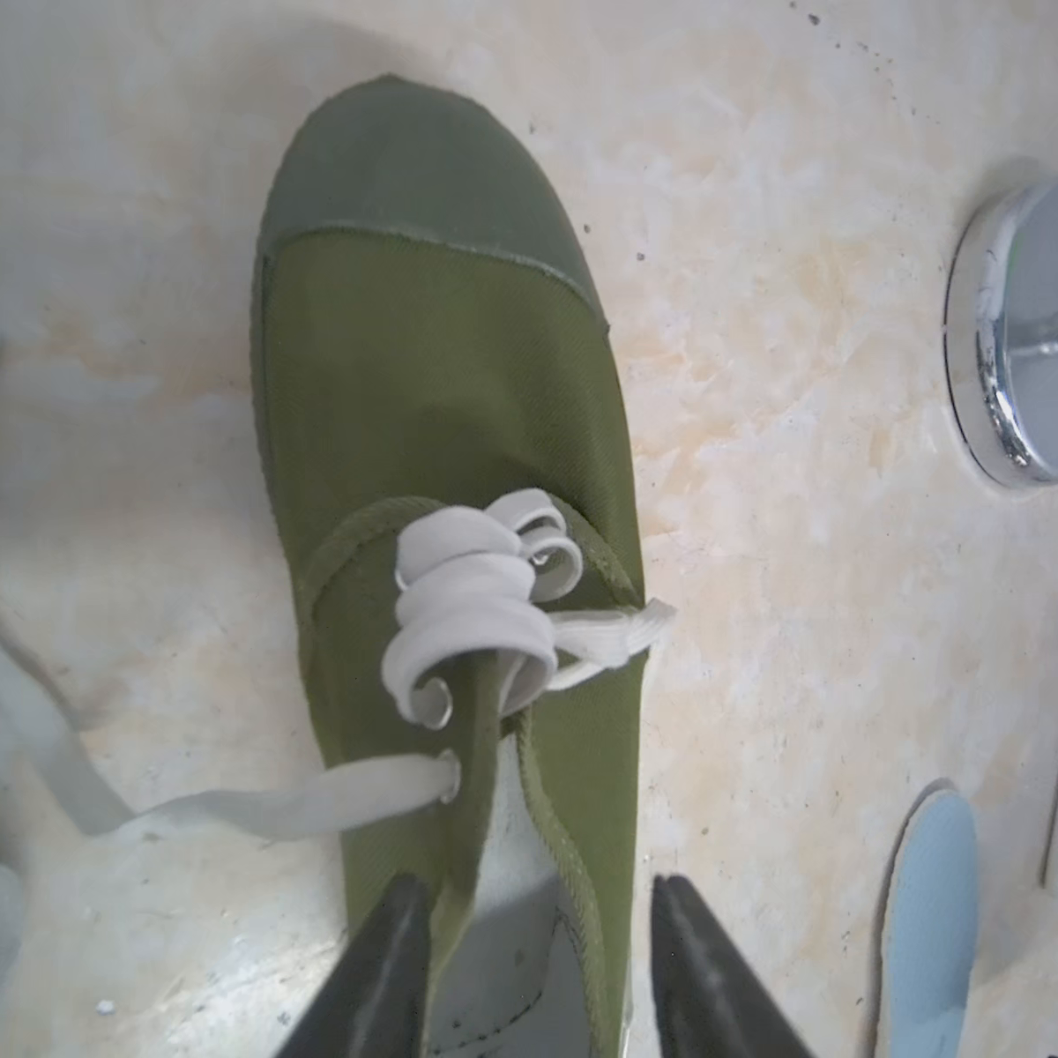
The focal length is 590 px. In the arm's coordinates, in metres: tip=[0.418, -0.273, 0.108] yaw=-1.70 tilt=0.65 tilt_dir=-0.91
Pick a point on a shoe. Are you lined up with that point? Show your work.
Shoe: pixel (458, 368)
Where the gripper would land if it went straight down: (374, 734)
Gap right in the image: about 0.006 m
Gap up in the image: about 0.088 m
Image right, in the arm's axes = (cos(yaw), sin(yaw)) = (cos(-1.70), sin(-1.70)) = (-0.129, -0.992)
Image up, in the arm's axes = (-sin(yaw), cos(yaw)) = (0.992, -0.129)
Move = gap right * image right + gap up * image up = 0.006 * (-0.129, -0.992) + 0.088 * (0.992, -0.129) = (0.087, -0.017) m
New position = tip + move = (0.418, -0.273) + (0.087, -0.017) = (0.505, -0.290) m
Distance to move = sqrt(0.087^2 + (-0.017)^2) = 0.089 m
Lined up (within 0.02 m)? 0.089 >= 0.02, so no
